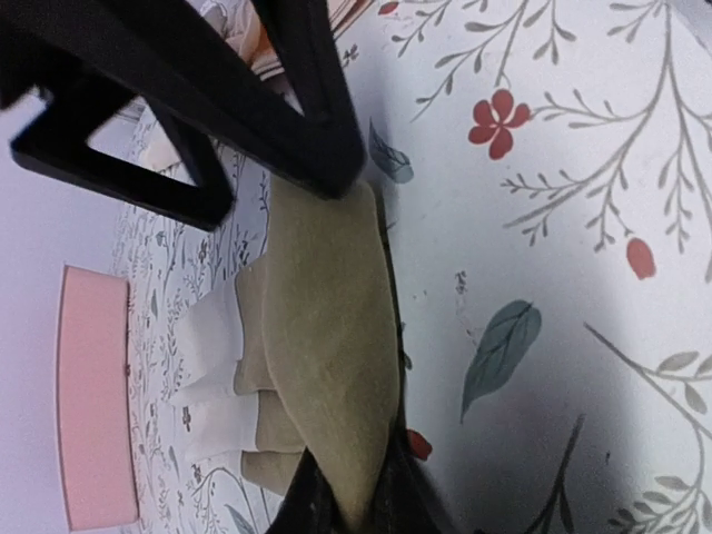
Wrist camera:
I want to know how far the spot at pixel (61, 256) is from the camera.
The spot at pixel (61, 256) lies at roughly 51.4 centimeters from the camera.
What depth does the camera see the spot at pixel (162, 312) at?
The spot at pixel (162, 312) sits 26.8 centimeters from the camera.
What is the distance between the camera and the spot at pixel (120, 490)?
Looking through the camera, the spot at pixel (120, 490) is about 29.5 centimeters away.
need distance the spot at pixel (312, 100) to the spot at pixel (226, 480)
The spot at pixel (312, 100) and the spot at pixel (226, 480) are 17.6 centimeters apart.
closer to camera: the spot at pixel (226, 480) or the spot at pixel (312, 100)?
Of the spot at pixel (312, 100) and the spot at pixel (226, 480), the one nearer the lens is the spot at pixel (312, 100).
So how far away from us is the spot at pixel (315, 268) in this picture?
Seen from the camera, the spot at pixel (315, 268) lies at a depth of 8.9 centimeters.
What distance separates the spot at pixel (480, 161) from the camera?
The camera's distance to the spot at pixel (480, 161) comes out to 9.1 centimeters.
